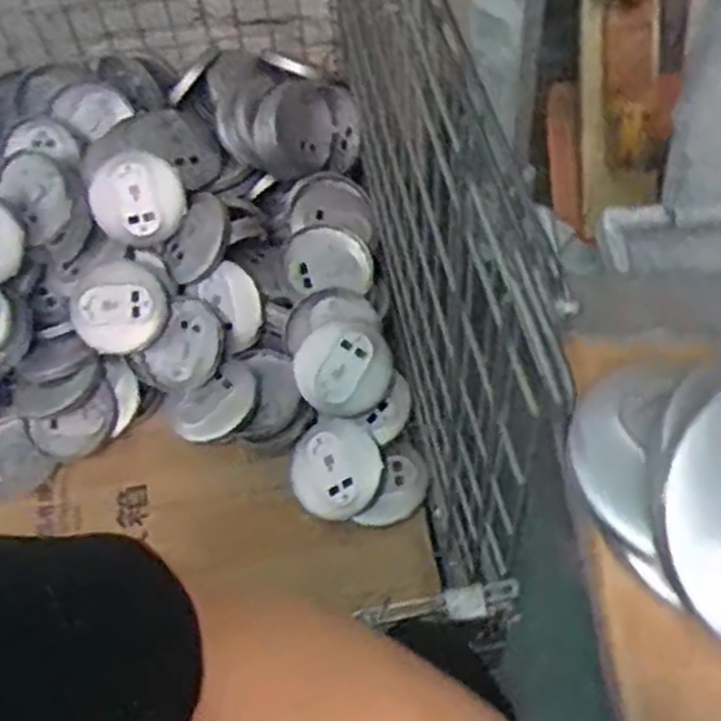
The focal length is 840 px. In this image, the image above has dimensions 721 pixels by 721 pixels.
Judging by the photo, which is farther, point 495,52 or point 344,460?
point 344,460

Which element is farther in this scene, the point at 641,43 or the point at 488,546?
the point at 641,43

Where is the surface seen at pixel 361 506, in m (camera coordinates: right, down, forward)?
(0.002, 0.192, 1.102)

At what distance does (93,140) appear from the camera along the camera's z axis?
3.827ft

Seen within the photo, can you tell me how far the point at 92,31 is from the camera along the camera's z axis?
129.1cm

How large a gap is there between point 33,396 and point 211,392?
23.4 centimetres

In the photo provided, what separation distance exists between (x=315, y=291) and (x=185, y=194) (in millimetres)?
218

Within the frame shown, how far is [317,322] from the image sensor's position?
112.9cm

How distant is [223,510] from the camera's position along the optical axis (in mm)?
1137

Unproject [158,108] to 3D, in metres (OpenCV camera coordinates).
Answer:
(-0.276, -0.345, 1.151)

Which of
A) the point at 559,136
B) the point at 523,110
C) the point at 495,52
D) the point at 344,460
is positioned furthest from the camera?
the point at 559,136

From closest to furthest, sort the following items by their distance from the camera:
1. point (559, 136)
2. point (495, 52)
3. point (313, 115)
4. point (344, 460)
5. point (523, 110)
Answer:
point (495, 52) < point (523, 110) < point (344, 460) < point (313, 115) < point (559, 136)

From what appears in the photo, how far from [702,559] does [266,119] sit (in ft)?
3.180

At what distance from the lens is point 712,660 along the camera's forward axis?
42.9cm

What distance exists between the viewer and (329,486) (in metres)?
1.101

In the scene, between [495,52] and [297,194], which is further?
[297,194]

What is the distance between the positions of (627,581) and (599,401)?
10.1 centimetres

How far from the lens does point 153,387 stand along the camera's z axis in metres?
1.145

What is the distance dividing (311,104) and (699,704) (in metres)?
0.996

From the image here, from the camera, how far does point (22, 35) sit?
3.877 ft

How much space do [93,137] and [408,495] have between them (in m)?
0.651

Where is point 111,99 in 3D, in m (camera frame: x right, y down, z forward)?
(-0.338, -0.356, 1.149)

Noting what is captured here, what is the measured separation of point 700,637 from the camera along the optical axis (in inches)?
17.20
